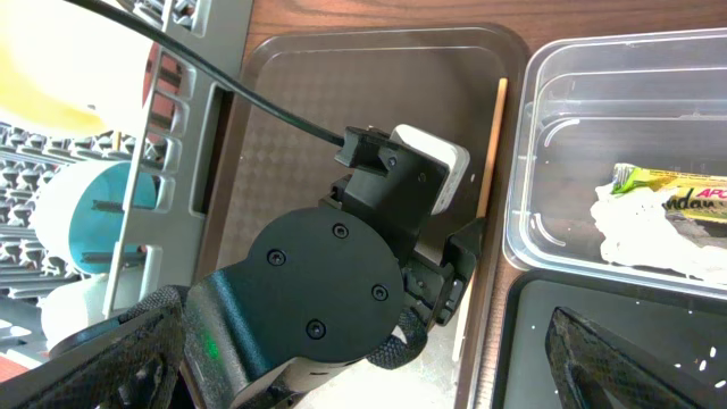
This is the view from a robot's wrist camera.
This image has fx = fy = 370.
Looking at this photo, what's the depth of pixel (634,370) (inches)?
Roughly 2.4 in from the viewpoint.
Looking at this photo, what's the depth of pixel (541,109) (inches)?
Roughly 11.6 in from the viewpoint.
Looking at this photo, what's the depth of pixel (658,184) (inches)?
Roughly 9.4 in from the viewpoint.
Looking at this photo, what's the depth of pixel (89,131) (inches)?
Roughly 16.2 in from the viewpoint.
Looking at this photo, what's the depth of pixel (546,234) (inches)?
Roughly 11.1 in from the viewpoint.
Looking at this photo, what's the depth of pixel (375,225) (inches)?
Roughly 7.9 in from the viewpoint.
depth of pixel (401,135)
Report lengths in inches.
It's about 7.7 in away.
